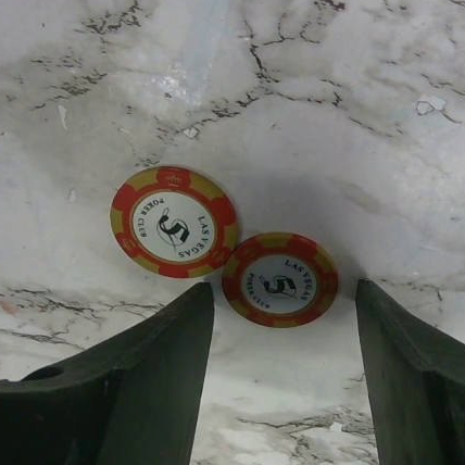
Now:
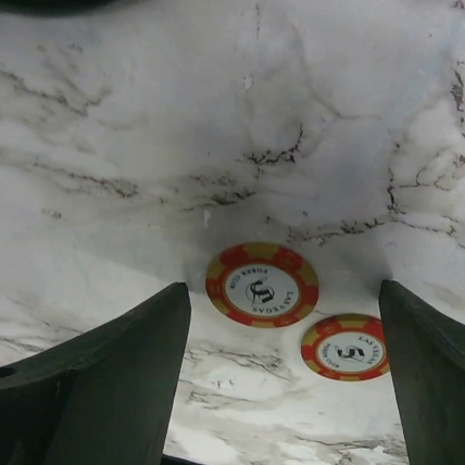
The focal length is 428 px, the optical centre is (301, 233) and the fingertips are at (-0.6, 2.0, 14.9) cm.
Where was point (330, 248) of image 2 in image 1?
[209, 140]
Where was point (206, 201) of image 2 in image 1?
[57, 92]
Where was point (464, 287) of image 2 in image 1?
[372, 179]
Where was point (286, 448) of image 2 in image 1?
[230, 436]
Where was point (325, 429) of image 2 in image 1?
[268, 404]
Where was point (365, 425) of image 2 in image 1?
[312, 393]
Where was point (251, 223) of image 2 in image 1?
[112, 116]
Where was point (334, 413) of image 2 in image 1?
[271, 379]
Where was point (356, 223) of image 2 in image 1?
[228, 102]
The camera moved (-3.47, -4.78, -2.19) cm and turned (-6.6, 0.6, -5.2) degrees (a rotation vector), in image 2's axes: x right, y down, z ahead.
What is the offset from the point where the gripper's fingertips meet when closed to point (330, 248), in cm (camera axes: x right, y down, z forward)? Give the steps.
Same point in image 1: (209, 140)
Lens distortion: small
With the camera's turn undone = (209, 140) rotated by (6.6, -0.6, 5.2) degrees = (213, 78)
Parallax in y = 78 − 248 = -170 px
Pixels from centre = 78 − 233 = -155 px
Depth = (focal length × move down − pixels from centre × move ahead) / parallax = (428 × (-4.78) − (-155) × (-2.19)) / (-170) = (-2045.84 − 339.45) / (-170) = -2385.29 / (-170) = 14.0 cm
Right of the camera = (x − centre x) × depth / focal length = (330 − 301) × 14.0 / 428 = 0.9 cm
Down from the camera = (y − centre y) × depth / focal length = (248 − 233) × 14.0 / 428 = 0.5 cm
From the fingertips = (right, down, depth) − fingertips = (0.9, 0.5, 14.0) − (-0.6, 2.0, 14.9) = (1.5, -1.5, -0.9) cm
Is that point where the fingertips would close? maybe
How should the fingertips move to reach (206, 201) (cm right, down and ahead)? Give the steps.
Same point in image 1: (57, 92)
Lens distortion: small
With the camera's turn undone = (57, 92) rotated by (6.6, -0.6, 5.2) degrees = (56, 10)
Parallax in y = 10 − 201 = -191 px
Pixels from centre = 10 − 233 = -223 px
Depth = (focal length × move down − pixels from centre × move ahead) / parallax = (428 × (-4.78) − (-223) × (-2.19)) / (-191) = (-2045.84 − 488.37) / (-191) = -2534.21 / (-191) = 13.3 cm
Right of the camera = (x − centre x) × depth / focal length = (206 − 301) × 13.3 / 428 = -3.0 cm
Down from the camera = (y − centre y) × depth / focal length = (201 − 233) × 13.3 / 428 = -1.0 cm
From the fingertips = (right, down, depth) − fingertips = (-3.0, -1.0, 13.3) − (-0.6, 2.0, 14.9) = (-2.4, -3.0, -1.6) cm
Is that point where the fingertips would close? no
